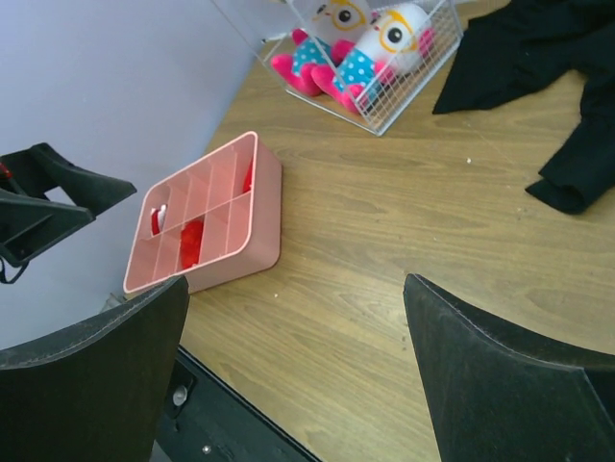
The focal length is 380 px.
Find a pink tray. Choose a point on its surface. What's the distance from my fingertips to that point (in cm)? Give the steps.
Where the fingertips would meet: pixel (294, 283), depth ≈ 14.9 cm
Pink tray: pixel (232, 257), depth ≈ 54.6 cm
Ahead = object depth - fingertip depth = 54.6 - 14.9 = 39.7 cm
Right of the fingertips ≈ -10.7 cm
Down from the fingertips ≈ 1.6 cm
Distance = √(ahead² + right² + down²) = √(39.7² + (-10.7)² + 1.6²) = 41.1 cm
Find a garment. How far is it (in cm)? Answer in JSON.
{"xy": [517, 48], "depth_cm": 49.6}
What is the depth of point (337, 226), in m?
0.562
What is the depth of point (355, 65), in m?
0.576
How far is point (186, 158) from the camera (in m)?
0.915
